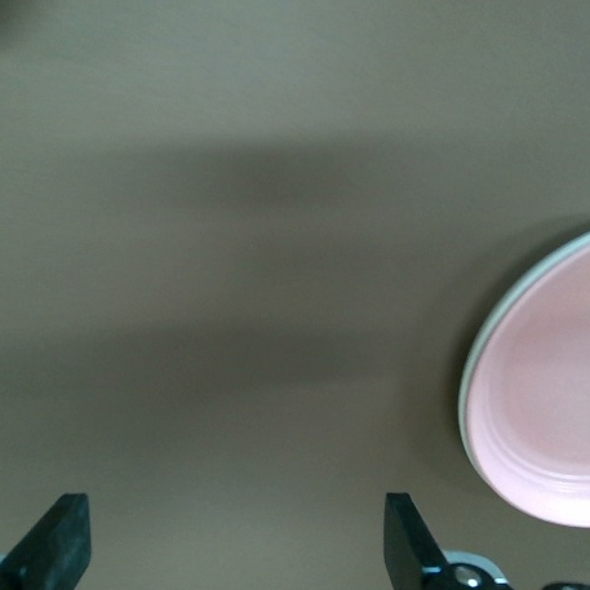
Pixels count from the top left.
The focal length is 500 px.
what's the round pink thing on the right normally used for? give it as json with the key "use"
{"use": "holding food"}
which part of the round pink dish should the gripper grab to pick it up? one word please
rim
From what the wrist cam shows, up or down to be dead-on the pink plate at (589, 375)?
up
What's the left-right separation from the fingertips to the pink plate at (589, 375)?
20.5 centimetres right
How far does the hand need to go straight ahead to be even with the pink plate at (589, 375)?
about 14.0 centimetres
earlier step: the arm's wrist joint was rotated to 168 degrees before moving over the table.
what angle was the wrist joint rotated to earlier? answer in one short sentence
the wrist joint was rotated to 168 degrees.
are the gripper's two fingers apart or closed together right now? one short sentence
the gripper's fingers are apart.
